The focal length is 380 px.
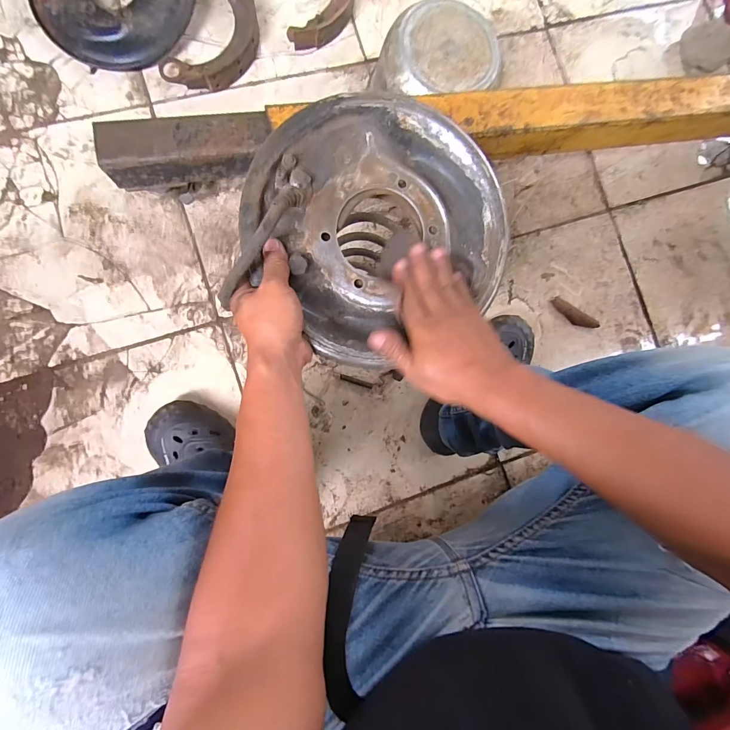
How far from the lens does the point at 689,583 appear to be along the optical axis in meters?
0.303

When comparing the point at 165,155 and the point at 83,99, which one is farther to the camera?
the point at 83,99

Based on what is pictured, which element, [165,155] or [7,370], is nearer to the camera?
[165,155]

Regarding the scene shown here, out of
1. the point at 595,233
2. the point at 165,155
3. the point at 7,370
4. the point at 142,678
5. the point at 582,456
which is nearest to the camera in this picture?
the point at 142,678

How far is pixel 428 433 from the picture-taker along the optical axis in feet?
2.174

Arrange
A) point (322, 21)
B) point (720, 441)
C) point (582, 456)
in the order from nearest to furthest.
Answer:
point (582, 456) → point (720, 441) → point (322, 21)

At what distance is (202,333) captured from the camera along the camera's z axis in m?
0.653

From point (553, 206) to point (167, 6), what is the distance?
77.5 centimetres

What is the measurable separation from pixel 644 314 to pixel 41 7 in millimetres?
1214

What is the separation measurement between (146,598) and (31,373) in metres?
0.588

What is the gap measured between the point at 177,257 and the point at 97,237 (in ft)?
0.428

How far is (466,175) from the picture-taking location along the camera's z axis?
0.402 meters

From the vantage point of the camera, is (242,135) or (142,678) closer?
(142,678)

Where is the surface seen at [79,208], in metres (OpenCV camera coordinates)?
(-0.480, -0.264, 0.637)

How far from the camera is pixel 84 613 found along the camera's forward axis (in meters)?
0.199

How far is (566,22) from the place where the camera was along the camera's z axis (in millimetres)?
777

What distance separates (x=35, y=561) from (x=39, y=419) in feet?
1.796

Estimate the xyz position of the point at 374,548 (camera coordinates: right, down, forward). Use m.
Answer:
(0.010, 0.182, 0.375)

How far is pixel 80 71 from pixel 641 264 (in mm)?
1100

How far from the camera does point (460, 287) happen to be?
396 millimetres

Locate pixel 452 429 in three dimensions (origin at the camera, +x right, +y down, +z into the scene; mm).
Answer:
(136, 100, 591)

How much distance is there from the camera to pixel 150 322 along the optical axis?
64.4 centimetres

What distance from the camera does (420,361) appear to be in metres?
0.351
